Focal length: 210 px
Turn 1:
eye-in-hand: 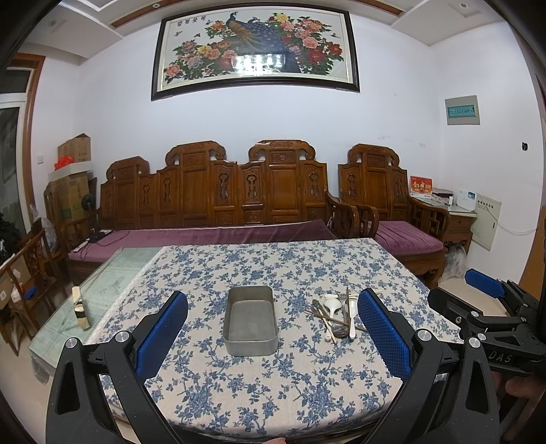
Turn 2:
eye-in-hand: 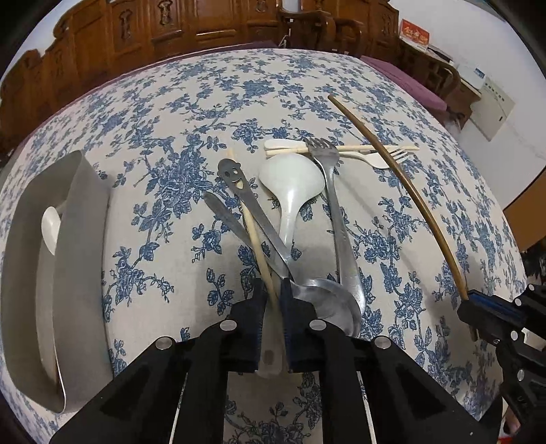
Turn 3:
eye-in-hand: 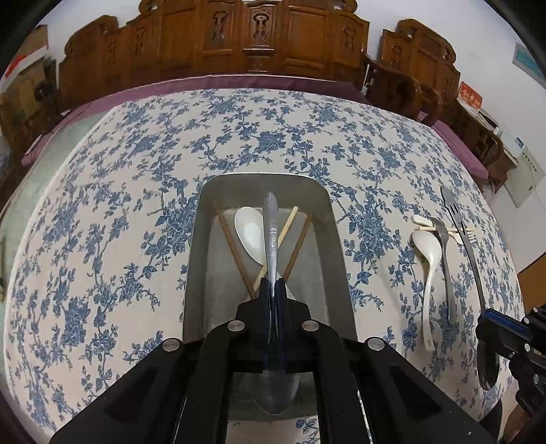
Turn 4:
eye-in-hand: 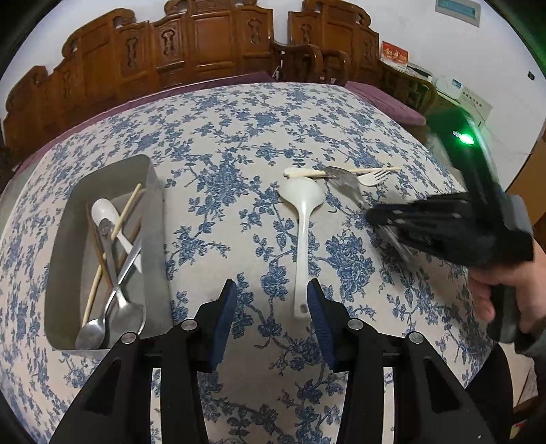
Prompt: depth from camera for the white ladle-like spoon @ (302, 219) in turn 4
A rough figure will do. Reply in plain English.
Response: 0.2 m.

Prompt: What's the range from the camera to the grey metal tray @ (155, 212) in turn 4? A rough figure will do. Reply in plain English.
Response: 0.2 m from the camera.

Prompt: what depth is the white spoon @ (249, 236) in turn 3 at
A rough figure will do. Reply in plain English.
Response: 0.2 m.

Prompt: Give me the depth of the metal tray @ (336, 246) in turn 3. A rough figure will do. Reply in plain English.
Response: I'd estimate 0.2 m.

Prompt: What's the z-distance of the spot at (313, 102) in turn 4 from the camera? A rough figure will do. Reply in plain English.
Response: Approximately 0.4 m.

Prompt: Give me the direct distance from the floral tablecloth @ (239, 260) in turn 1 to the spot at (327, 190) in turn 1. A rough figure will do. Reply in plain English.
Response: It comes to 1.1 m.

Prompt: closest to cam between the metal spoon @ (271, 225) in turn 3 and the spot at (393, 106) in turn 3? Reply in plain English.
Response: I'd say the metal spoon @ (271, 225) in turn 3.

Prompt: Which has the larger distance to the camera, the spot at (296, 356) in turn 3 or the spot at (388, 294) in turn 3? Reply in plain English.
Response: The spot at (388, 294) in turn 3 is further.

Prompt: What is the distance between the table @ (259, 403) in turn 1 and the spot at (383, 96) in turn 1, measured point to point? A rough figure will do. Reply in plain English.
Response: ~2.2 m

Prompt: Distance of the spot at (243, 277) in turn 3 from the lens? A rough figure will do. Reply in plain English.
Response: I'd say 0.2 m.

